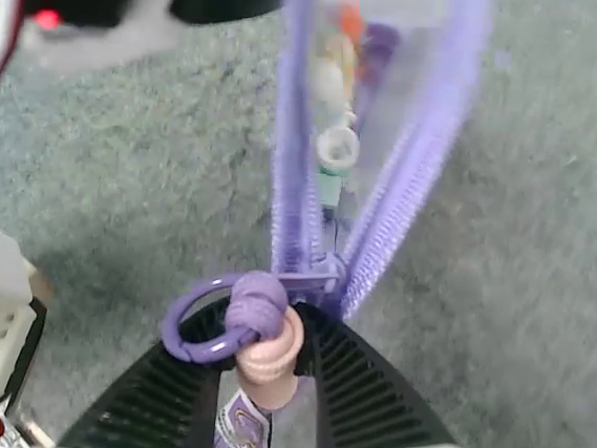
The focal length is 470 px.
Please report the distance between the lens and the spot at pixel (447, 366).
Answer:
I'd estimate 28.7 cm.
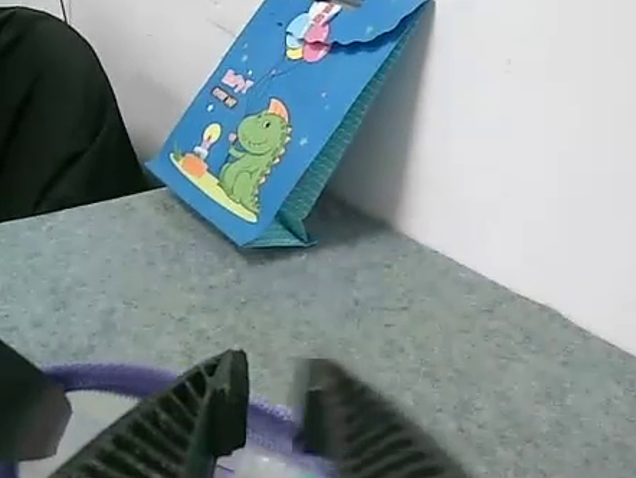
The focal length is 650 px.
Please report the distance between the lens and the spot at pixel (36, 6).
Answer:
I'd estimate 130.7 cm.
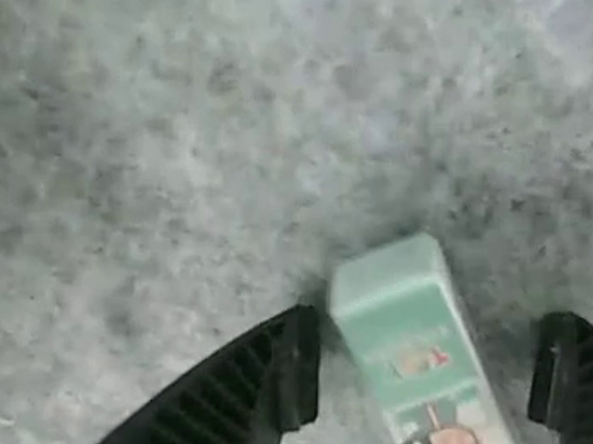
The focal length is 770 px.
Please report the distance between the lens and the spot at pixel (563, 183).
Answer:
I'd estimate 11.0 cm.
